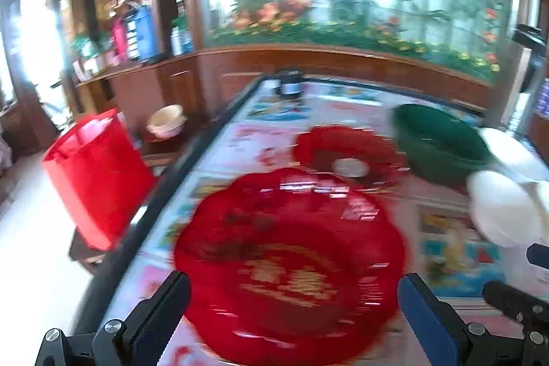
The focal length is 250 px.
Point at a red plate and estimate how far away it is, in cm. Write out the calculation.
Pixel: (366, 158)
Edges: (298, 134), (400, 172)
Size in pixels = sqrt((400 - 298)**2 + (172 - 134)**2) = 109 px
Physical size ~ 15.2 cm
Distance = focal length * physical size / size in pixels = 250 * 15.2 / 109 = 34.9 cm
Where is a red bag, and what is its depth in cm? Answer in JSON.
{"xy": [101, 178], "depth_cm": 43.7}
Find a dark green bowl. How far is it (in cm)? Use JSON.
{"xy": [443, 134], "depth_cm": 38.8}
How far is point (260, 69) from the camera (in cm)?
117.1
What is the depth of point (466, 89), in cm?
100.9
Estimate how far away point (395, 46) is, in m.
1.006
